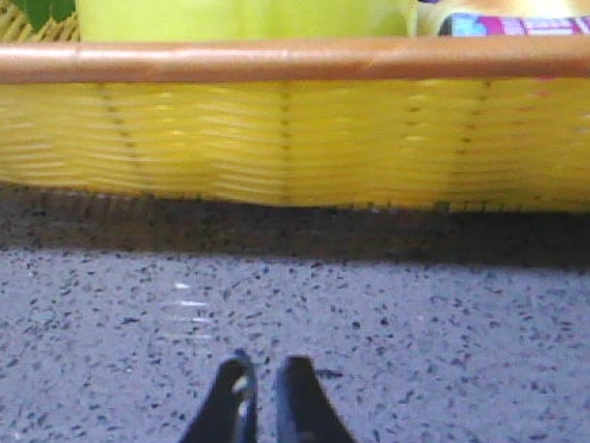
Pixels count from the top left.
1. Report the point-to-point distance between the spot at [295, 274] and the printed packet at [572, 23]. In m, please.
~0.105 metres
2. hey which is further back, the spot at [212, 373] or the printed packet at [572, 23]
The printed packet at [572, 23]
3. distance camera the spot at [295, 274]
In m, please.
~0.200 metres
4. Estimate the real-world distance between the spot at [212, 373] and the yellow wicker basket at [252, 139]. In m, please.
~0.060 metres
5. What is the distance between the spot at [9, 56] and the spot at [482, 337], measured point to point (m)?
~0.136 metres
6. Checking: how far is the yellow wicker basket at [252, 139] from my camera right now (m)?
~0.177 metres
